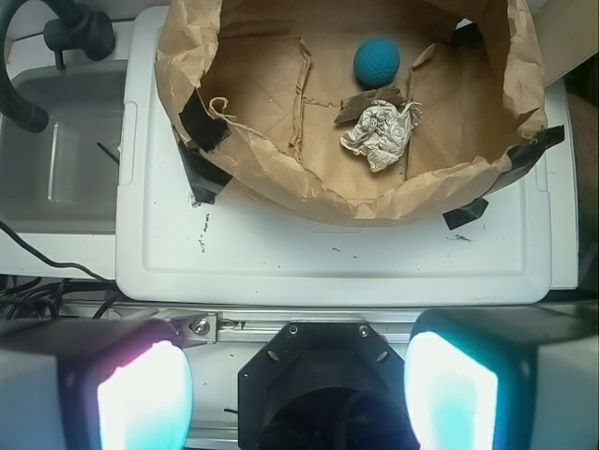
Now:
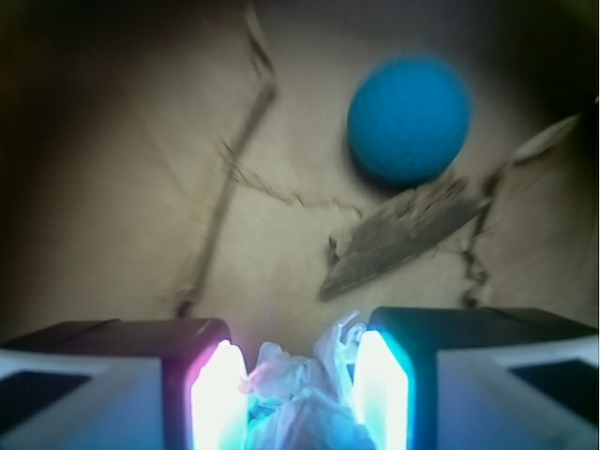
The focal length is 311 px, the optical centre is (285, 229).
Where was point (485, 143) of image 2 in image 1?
[403, 65]
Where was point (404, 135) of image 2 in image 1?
[365, 68]
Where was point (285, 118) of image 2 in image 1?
[318, 74]
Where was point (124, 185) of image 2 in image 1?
[263, 114]
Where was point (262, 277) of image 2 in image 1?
[324, 137]
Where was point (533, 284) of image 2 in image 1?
[436, 117]
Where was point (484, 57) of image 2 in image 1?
[396, 27]
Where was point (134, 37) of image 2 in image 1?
[249, 54]
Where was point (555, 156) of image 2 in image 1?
[436, 62]
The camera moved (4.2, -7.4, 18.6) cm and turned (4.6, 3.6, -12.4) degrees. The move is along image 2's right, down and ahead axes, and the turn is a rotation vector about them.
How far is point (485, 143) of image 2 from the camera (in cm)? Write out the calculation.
Same point in image 1: (403, 65)
Lens distortion: too large to triangulate
Depth by eye ≈ 12.3 cm
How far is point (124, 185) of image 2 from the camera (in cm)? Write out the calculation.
Same point in image 1: (263, 114)
Lens distortion: small
Corrected for the turn = (263, 114) rotated by (-4.6, -3.6, 12.4) degrees = (266, 137)
Disparity in x = 266 - 124 = 142 px
Pixels from centre = 266 - 285 = -19 px
Depth = (focal length × move right - pixels from centre × move ahead) / disparity = (311 × 4.2 - (-19) × 18.6) / 142 = (1306.2 - (-353.4)) / 142 = 1659.6 / 142 = 11.7 cm
